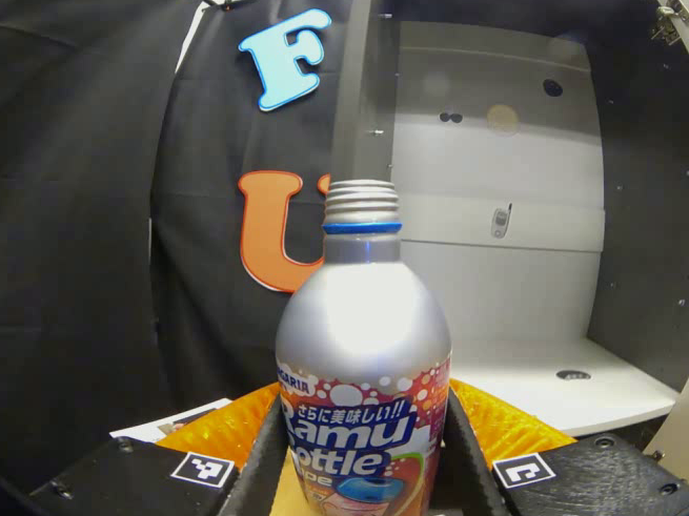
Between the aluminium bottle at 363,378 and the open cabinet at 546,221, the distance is 46.2 cm.
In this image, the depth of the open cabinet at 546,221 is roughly 43.1 cm.
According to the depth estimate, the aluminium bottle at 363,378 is 8.7 cm from the camera.
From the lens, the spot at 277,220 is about 67.5 cm away.
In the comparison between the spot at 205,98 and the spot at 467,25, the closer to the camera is the spot at 467,25.
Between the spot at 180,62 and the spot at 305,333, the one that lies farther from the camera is the spot at 180,62.
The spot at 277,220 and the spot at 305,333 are 60.2 cm apart.
